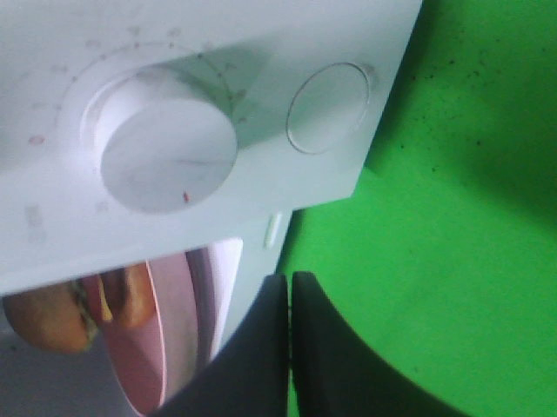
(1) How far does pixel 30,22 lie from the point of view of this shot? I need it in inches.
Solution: Its depth is about 3.5 inches.
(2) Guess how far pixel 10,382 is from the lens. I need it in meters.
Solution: I'd estimate 0.397 meters.
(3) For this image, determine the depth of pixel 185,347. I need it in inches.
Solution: I'd say 10.9 inches.
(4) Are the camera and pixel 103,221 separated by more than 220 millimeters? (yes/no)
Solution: No.
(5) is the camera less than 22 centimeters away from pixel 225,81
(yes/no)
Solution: Yes.
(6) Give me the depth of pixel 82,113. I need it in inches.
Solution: About 4.2 inches from the camera.
